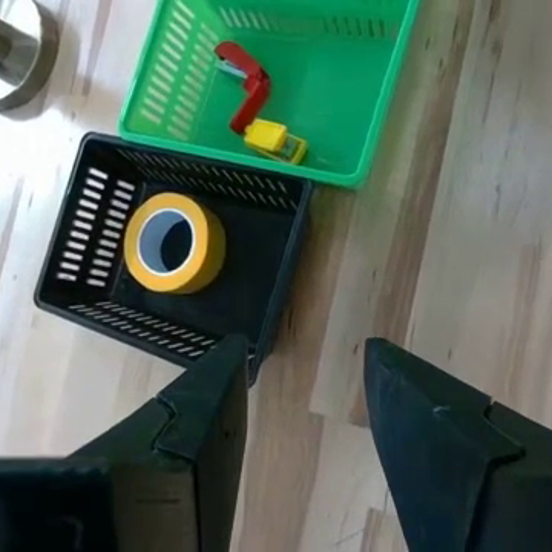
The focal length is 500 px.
> Give me the side offset to the yellow tape, measured from the fingertips. Round it.
7cm left
> Gripper needs to go left or right to reach the black basket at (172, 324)?
left
